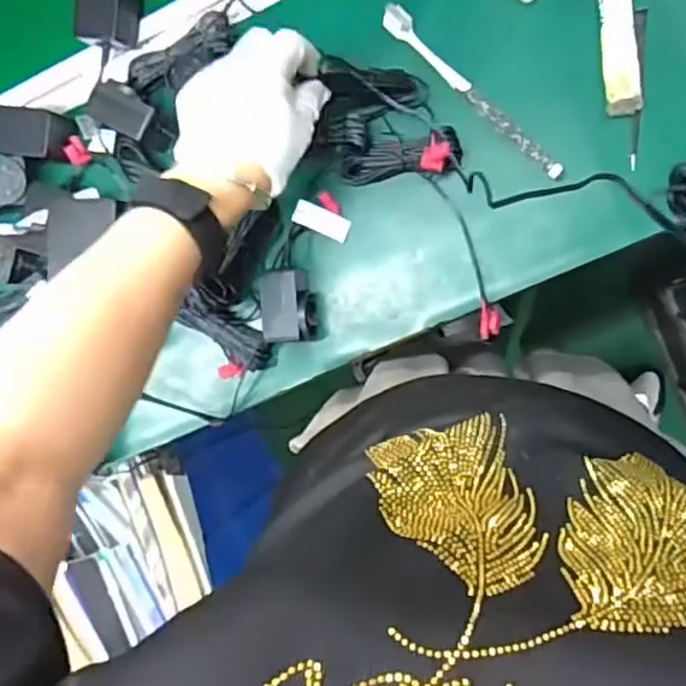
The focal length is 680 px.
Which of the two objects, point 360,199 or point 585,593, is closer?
point 585,593

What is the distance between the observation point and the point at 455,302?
53.0 cm

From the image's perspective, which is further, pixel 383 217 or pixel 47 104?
pixel 47 104

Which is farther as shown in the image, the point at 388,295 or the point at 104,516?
the point at 104,516

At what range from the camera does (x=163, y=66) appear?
1.838ft

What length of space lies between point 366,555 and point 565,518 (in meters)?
0.085

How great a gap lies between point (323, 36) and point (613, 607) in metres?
0.453

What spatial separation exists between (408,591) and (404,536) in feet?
0.109

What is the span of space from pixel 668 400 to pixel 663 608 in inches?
42.85

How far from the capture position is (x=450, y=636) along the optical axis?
18.9 cm

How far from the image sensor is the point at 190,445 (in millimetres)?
1146

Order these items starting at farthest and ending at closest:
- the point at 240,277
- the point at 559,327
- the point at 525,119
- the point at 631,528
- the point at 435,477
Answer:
the point at 559,327 > the point at 240,277 > the point at 525,119 > the point at 435,477 > the point at 631,528

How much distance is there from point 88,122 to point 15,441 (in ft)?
1.062

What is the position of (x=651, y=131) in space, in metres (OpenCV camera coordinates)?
(0.251, -0.172, 0.532)

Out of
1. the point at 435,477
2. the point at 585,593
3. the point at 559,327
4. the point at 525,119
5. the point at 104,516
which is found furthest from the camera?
the point at 559,327

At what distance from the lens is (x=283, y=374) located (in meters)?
0.581

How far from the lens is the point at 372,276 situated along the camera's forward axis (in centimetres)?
55.6

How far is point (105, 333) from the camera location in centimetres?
36.8

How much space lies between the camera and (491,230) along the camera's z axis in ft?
1.696

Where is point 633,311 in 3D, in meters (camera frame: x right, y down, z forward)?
(0.534, -0.059, 1.211)

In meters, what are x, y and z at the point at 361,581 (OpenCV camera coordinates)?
(0.006, 0.072, 0.208)

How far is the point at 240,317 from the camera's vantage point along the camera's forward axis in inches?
22.96

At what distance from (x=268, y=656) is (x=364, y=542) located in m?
0.056
